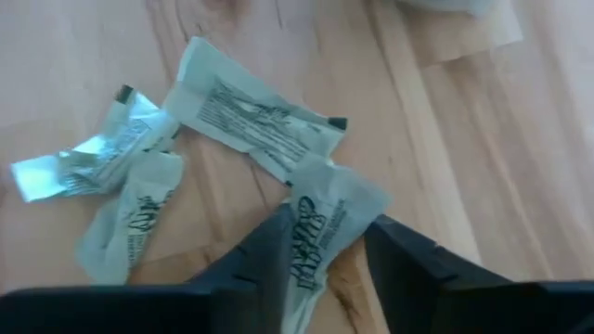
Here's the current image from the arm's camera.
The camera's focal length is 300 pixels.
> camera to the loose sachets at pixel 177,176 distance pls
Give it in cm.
10.0
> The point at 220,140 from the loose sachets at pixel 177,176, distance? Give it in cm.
1.9
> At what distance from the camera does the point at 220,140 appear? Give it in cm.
10.0
